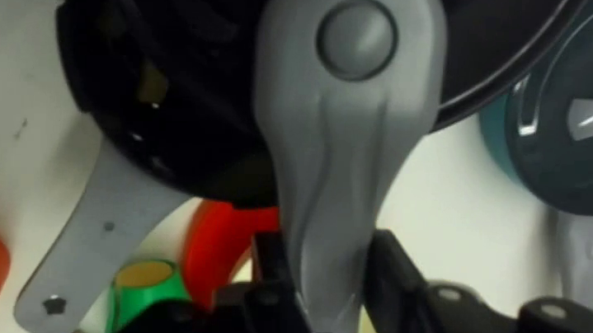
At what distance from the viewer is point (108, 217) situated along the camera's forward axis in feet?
0.64

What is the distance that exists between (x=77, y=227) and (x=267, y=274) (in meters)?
0.08

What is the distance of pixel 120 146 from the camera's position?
17.4 centimetres

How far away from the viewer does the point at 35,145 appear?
0.830 ft

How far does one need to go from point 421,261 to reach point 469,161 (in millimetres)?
57

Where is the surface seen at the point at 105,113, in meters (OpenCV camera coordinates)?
(-0.055, -0.015, 0.169)

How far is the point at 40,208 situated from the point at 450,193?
0.20m

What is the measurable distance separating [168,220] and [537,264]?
203 mm

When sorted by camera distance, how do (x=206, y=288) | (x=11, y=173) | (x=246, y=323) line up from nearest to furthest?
(x=246, y=323)
(x=11, y=173)
(x=206, y=288)

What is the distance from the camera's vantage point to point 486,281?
0.34 meters

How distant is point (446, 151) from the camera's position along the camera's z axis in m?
0.31

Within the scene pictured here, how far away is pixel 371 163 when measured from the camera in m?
0.15

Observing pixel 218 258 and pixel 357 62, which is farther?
pixel 218 258

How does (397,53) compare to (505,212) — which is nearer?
(397,53)

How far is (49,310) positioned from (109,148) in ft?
0.20

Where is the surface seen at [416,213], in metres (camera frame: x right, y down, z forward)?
(0.060, 0.024, 0.319)

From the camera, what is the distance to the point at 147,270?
0.879ft

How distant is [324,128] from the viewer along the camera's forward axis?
0.467 feet

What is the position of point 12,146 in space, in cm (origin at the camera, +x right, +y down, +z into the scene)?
(-12.3, -0.9, 25.0)

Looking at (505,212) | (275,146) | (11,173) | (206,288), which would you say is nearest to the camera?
(275,146)

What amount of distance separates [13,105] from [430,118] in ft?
0.60

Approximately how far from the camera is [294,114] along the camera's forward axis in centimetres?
14.1
